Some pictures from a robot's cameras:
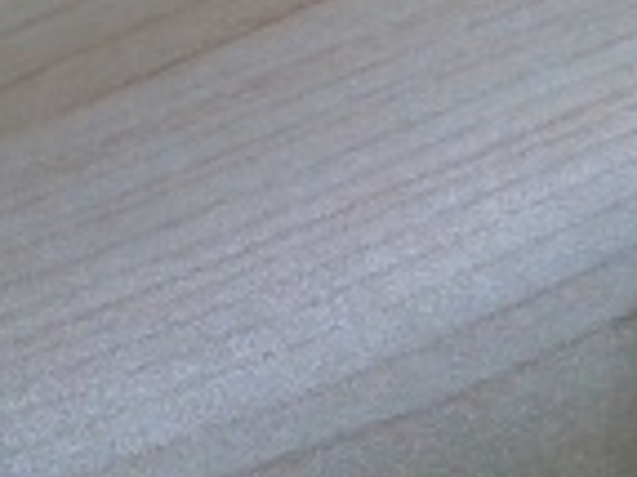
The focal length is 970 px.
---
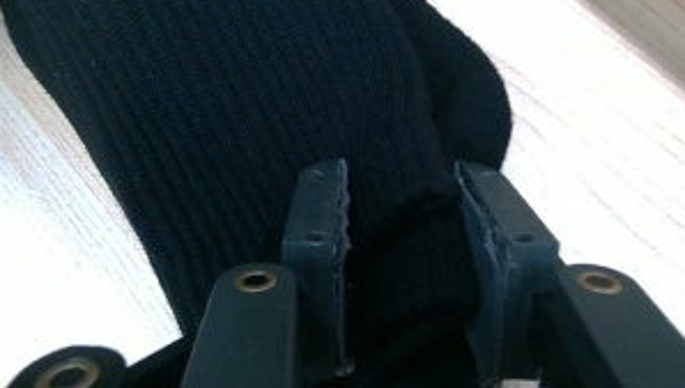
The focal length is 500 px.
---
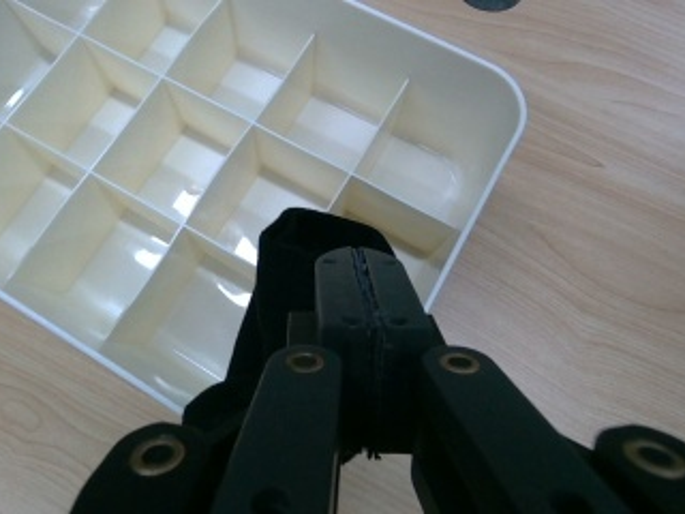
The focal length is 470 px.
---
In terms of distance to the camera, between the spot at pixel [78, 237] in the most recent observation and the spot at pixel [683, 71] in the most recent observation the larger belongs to the spot at pixel [683, 71] in the most recent observation.
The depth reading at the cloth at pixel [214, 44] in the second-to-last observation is 9.5 cm.
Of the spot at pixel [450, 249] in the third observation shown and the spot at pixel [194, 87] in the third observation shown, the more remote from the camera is the spot at pixel [194, 87] in the third observation shown.
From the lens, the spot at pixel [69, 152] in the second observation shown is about 13.4 cm away.
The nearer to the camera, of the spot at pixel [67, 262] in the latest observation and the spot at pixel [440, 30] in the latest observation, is the spot at pixel [67, 262] in the latest observation.
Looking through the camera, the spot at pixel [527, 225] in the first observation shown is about 11.0 cm away.
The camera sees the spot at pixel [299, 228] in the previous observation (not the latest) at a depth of 7.4 cm.
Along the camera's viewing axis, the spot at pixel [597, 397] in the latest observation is 25.2 cm out.
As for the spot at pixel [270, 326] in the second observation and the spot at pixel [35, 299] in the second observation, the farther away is the spot at pixel [35, 299] in the second observation.
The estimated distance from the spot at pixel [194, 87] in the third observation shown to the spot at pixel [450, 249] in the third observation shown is 17.7 cm.
